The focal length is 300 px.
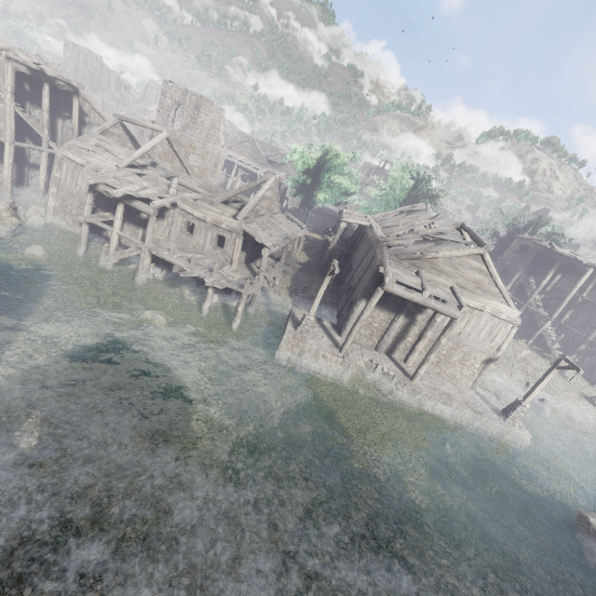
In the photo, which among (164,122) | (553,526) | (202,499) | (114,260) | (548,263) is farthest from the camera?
(164,122)

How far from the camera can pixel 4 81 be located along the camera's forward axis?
800 inches

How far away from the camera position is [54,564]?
6754 mm

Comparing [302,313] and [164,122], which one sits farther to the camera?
[164,122]

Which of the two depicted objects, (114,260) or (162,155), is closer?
(114,260)

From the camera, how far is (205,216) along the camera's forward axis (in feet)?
64.1

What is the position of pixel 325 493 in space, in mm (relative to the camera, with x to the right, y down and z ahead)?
(1009, 7166, 10945)

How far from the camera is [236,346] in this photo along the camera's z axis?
669 inches

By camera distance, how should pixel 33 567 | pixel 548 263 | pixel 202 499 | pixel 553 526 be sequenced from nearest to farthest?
pixel 33 567, pixel 202 499, pixel 553 526, pixel 548 263

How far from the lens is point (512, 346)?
2761 centimetres

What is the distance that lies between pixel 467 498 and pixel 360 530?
612cm

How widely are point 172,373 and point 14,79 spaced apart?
24117mm

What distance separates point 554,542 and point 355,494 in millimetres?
9131

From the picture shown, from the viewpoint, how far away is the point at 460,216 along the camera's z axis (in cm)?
6950

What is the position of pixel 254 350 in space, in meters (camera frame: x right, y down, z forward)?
(-2.51, 3.05, 17.30)

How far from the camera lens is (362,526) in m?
10.3

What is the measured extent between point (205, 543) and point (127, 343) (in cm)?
953

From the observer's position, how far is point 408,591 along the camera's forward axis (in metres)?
8.94

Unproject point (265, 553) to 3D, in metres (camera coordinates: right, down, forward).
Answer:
(-0.92, 7.31, 8.52)

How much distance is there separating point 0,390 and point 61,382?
1.64 meters

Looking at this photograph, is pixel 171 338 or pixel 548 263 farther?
pixel 548 263

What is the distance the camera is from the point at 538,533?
503 inches

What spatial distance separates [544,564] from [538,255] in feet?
91.5
